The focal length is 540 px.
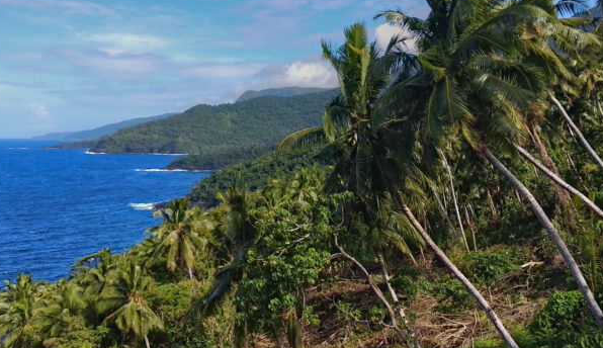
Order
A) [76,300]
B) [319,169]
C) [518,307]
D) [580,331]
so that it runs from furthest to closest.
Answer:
[319,169], [76,300], [518,307], [580,331]

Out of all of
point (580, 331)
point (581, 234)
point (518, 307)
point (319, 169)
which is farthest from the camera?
point (319, 169)

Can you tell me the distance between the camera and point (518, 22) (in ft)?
38.8

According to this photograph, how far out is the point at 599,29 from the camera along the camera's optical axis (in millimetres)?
19880

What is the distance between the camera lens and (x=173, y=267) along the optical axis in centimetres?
3045

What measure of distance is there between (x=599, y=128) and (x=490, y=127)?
664 inches

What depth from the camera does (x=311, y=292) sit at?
26.4m

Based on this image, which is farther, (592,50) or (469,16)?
(592,50)

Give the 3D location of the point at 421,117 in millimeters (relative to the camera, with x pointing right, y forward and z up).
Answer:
(3035, 13573, 1420)

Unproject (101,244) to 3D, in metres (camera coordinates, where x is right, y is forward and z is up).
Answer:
(-26.85, 75.01, -9.45)

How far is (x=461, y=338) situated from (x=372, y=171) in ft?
22.0

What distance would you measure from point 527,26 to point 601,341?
31.9 feet

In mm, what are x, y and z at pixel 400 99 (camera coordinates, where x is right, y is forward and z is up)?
(2531, 13771, 1906)

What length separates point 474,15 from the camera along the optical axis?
13253 mm

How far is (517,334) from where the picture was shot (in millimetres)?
15044

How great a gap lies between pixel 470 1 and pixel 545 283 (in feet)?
38.0

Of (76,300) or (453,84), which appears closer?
(453,84)

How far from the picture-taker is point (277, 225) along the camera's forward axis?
1356cm

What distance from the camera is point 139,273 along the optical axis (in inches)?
964

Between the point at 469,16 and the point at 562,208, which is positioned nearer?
the point at 469,16

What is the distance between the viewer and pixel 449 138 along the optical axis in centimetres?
1271

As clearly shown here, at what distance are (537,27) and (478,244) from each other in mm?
14794

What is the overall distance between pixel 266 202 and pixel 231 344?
19.8ft
